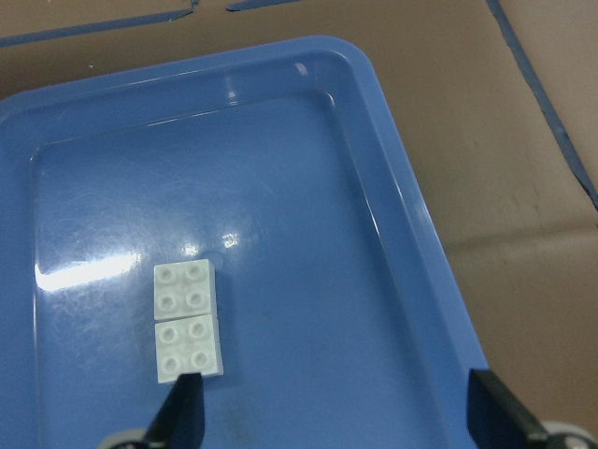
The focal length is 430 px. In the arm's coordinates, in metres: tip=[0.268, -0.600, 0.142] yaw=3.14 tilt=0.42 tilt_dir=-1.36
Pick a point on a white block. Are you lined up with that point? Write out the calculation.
White block: at (188, 341)
Where the gripper would land: (340, 376)
Gap right in the picture: about -0.092 m
Gap up in the picture: about 0.023 m
Picture right, in the arm's axes = (cos(yaw), sin(yaw)) = (cos(3.14), sin(3.14)) = (-1.000, 0.002)
Picture up, in the arm's axes = (-sin(yaw), cos(yaw)) = (-0.002, -1.000)
Move = gap right * picture right + gap up * picture up = -0.092 * (-1.000, 0.002) + 0.023 * (-0.002, -1.000) = (0.092, -0.023) m
Target = tip + move = (0.268, -0.600) + (0.092, -0.023) = (0.360, -0.623) m
Length of the move = sqrt(0.092^2 + (-0.023)^2) = 0.095 m
Lined up (within 0.02 m)? 0.095 >= 0.02, so no
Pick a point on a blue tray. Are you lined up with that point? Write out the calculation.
Blue tray: at (256, 159)
Where the gripper would land: (340, 376)
Gap right in the picture: about -0.057 m
Gap up in the picture: about 0.160 m
Picture right, in the arm's axes = (cos(yaw), sin(yaw)) = (cos(3.14), sin(3.14)) = (-1.000, 0.002)
Picture up, in the arm's axes = (-sin(yaw), cos(yaw)) = (-0.002, -1.000)
Move = gap right * picture right + gap up * picture up = -0.057 * (-1.000, 0.002) + 0.160 * (-0.002, -1.000) = (0.057, -0.160) m
Target = tip + move = (0.268, -0.600) + (0.057, -0.160) = (0.325, -0.760) m
Length of the move = sqrt(0.057^2 + (-0.160)^2) = 0.170 m
Lined up (within 0.02 m)? 0.170 >= 0.02, so no
